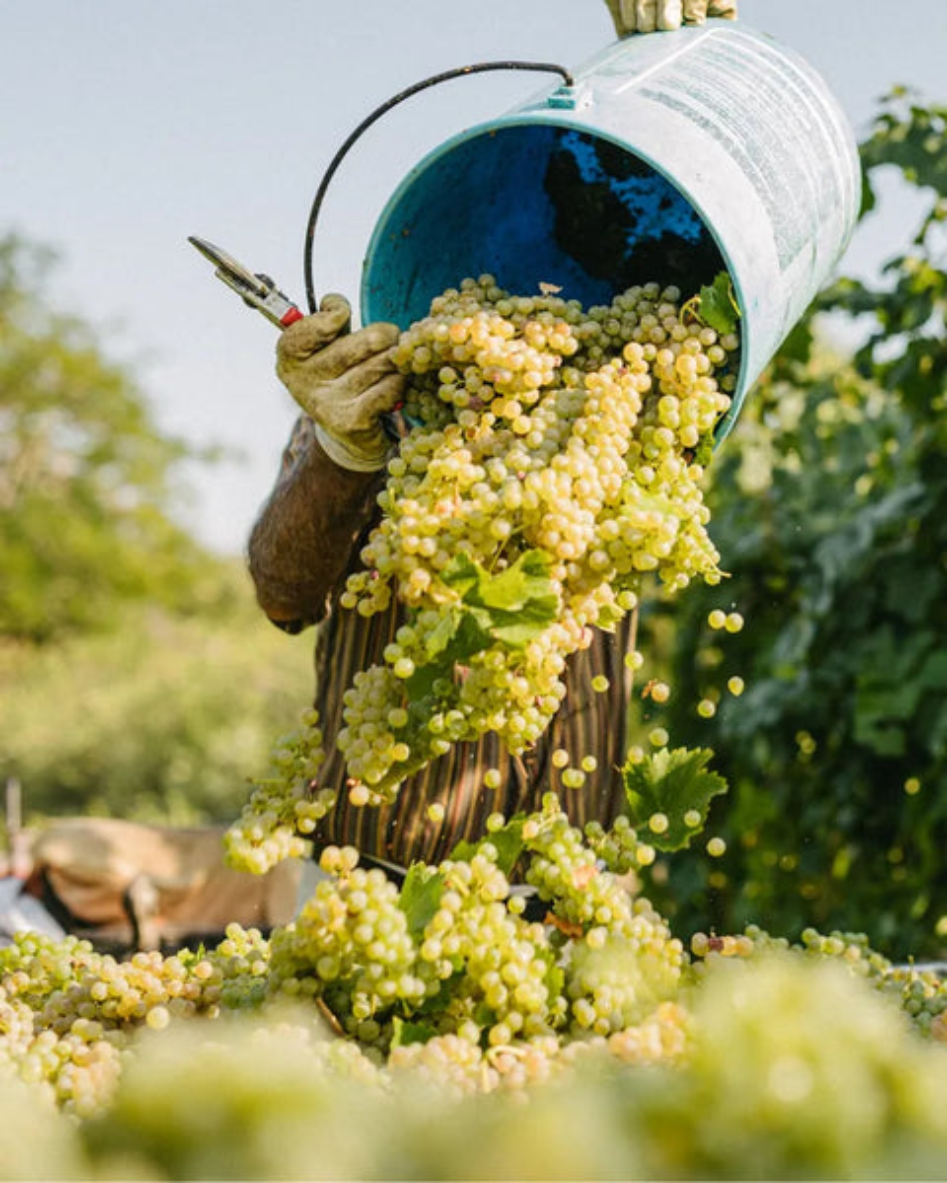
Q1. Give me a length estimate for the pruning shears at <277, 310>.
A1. 0.20 meters

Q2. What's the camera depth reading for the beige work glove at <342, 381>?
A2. 1.40 meters

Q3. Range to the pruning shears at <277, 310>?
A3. 1.42 meters

